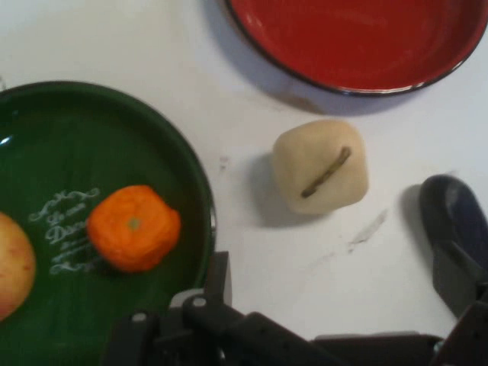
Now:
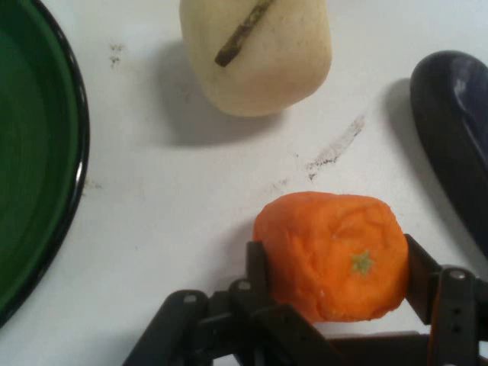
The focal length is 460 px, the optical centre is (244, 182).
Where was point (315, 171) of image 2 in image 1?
[352, 248]
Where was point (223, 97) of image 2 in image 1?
[300, 208]
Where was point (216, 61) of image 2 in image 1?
[301, 194]
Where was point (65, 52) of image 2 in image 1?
[202, 173]
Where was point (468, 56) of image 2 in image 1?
[459, 180]
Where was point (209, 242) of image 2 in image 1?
[282, 293]
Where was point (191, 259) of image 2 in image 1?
[270, 304]
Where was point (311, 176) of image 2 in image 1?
[350, 251]
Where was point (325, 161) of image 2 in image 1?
[360, 241]
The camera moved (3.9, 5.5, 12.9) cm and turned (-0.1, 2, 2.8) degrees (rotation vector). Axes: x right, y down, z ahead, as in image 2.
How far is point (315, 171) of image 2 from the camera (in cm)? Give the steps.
In image 1: (352, 248)
Lens distortion: small
Without the rotation = (352, 248) rotated by (0.1, -2, -2.8) degrees = (338, 242)
Disparity in y = 242 - 171 = 71 px
Pixels from centre = 242 - 182 = 60 px
Depth = (focal length * move down - pixels from centre * move ahead) / disparity = (460 * 5.5 - 60 * 12.9) / 71 = (2530 - 774) / 71 = 1756 / 71 = 24.7 cm
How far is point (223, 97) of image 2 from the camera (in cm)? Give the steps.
In image 1: (300, 208)
Lens distortion: small
Without the rotation = (300, 208) rotated by (0.1, -2, -2.8) degrees = (285, 205)
Disparity in y = 205 - 97 = 108 px
Pixels from centre = 205 - 182 = 23 px
Depth = (focal length * move down - pixels from centre * move ahead) / disparity = (460 * 5.5 - 23 * 12.9) / 108 = (2530 - 296.7) / 108 = 2233.3 / 108 = 20.7 cm
